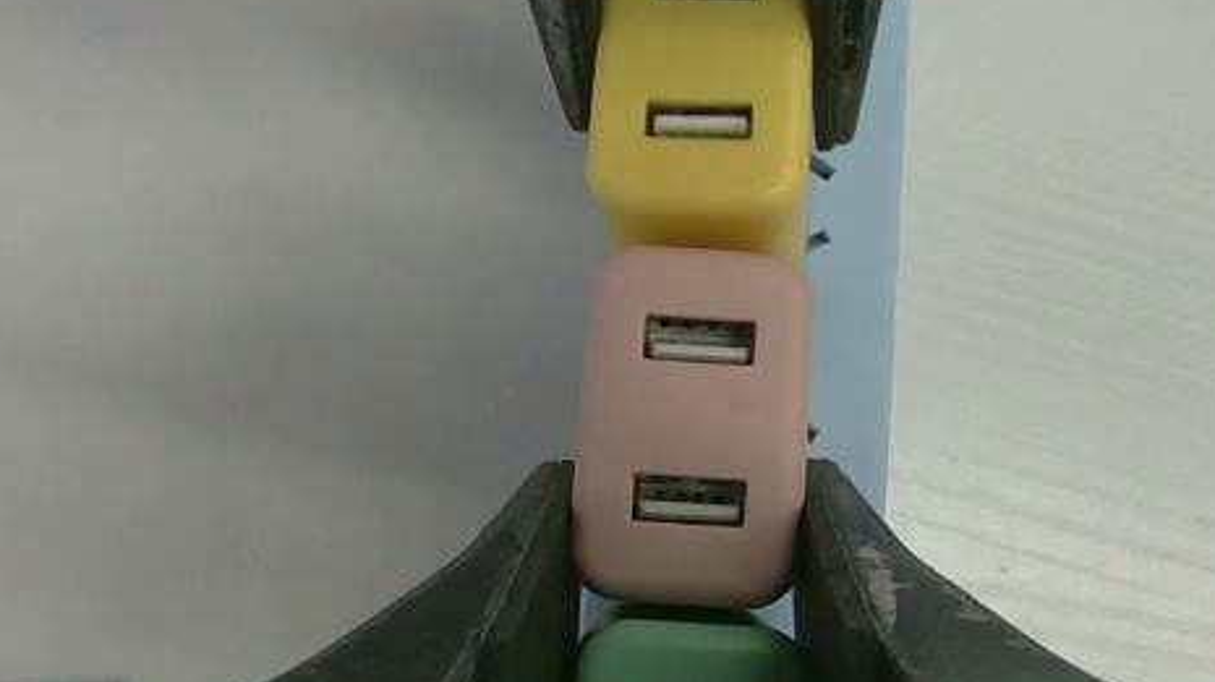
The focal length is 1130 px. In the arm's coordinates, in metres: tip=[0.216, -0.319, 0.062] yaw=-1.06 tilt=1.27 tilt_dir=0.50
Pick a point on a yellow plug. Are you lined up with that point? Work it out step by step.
Yellow plug: pixel (698, 131)
Spot straight below the gripper: (690, 484)
Gap right in the picture ~ 0.001 m
Gap up in the picture ~ 0.032 m
Picture right, in the arm's axes = (cos(yaw), sin(yaw)) = (cos(-1.06), sin(-1.06)) = (0.489, -0.872)
Picture up, in the arm's axes = (-sin(yaw), cos(yaw)) = (0.872, 0.489)
Move = gap right * picture right + gap up * picture up = 0.001 * (0.489, -0.872) + 0.032 * (0.872, 0.489) = (0.028, 0.015) m
New position = tip + move = (0.216, -0.319) + (0.028, 0.015) = (0.244, -0.304) m
Distance to move = sqrt(0.028**2 + 0.015**2) = 0.032 m
Lined up (within 0.02 m)? 0.032 >= 0.02, so no
